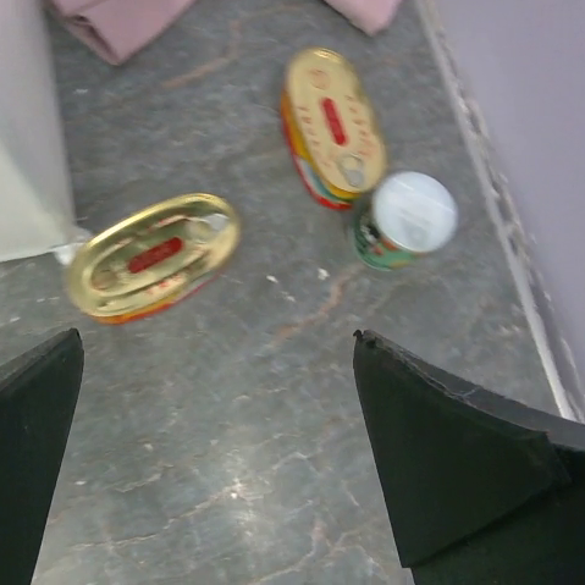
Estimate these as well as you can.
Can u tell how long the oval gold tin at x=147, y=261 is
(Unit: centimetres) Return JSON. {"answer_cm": 14.9}
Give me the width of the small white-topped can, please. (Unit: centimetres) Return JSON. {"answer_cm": 8.5}
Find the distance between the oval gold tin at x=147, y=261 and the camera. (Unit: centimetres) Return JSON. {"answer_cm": 38.4}
